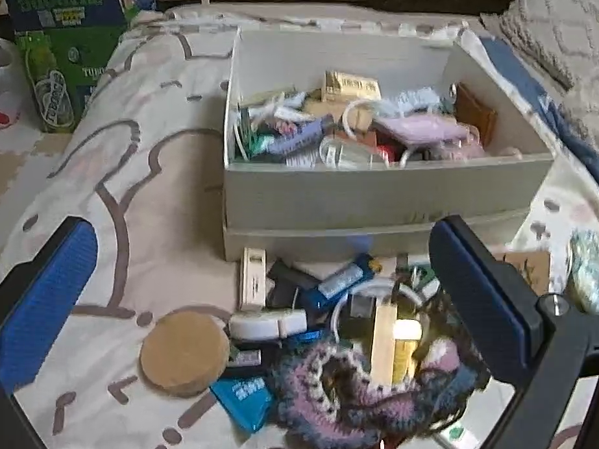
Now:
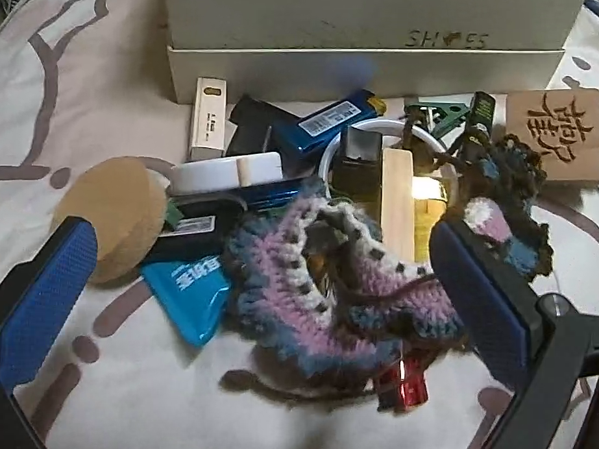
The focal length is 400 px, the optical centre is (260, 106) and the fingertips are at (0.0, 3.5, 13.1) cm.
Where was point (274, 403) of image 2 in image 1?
out of view
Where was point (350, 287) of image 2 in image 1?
[348, 399]
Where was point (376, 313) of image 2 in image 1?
[364, 414]
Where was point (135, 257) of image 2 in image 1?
[209, 381]
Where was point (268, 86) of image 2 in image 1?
[296, 253]
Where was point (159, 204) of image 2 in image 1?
[224, 346]
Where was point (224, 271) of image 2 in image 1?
[269, 389]
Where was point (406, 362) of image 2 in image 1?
[384, 442]
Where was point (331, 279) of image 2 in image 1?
[337, 392]
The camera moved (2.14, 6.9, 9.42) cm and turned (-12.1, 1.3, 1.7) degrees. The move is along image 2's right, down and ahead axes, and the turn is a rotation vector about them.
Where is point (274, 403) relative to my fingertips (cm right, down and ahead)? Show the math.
Same point in image 1: out of view, so can't triangulate
Depth by eye ≈ 13.7 cm
Right of the camera ≈ 0.6 cm
Down from the camera ≈ 12.8 cm
Offset = (right, down, depth) - fingertips = (0.6, 12.8, 13.7) - (0.0, 3.5, 13.1) = (0.6, 9.3, 0.6) cm
Between the fingers? no
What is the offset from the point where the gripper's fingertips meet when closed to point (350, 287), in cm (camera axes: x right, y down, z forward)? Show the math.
Same point in image 1: (348, 399)
Lens distortion: too large to triangulate
Depth by eye ≈ 14.7 cm
Right of the camera ≈ 3.6 cm
Down from the camera ≈ 7.3 cm
Offset = (right, down, depth) - fingertips = (3.6, 7.3, 14.7) - (0.0, 3.5, 13.1) = (3.6, 3.8, 1.6) cm
Between the fingers? no
